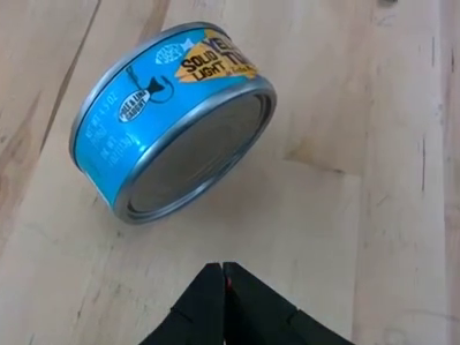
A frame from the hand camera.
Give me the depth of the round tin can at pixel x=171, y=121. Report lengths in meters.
0.119 m

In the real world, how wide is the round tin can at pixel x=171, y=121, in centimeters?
7.0 cm

